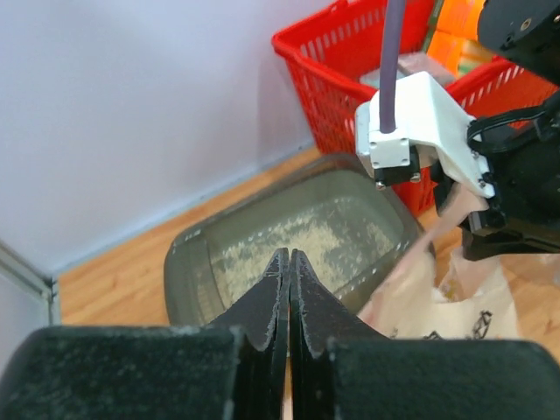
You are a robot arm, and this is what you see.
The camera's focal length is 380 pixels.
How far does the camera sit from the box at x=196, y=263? 55.0 cm from the camera.
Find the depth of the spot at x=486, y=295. Around 29.3 cm.
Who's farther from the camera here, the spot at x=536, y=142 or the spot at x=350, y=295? It's the spot at x=350, y=295.
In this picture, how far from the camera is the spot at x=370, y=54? I'd estimate 71.2 cm.
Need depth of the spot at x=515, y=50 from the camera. Looks like 14.2 cm.
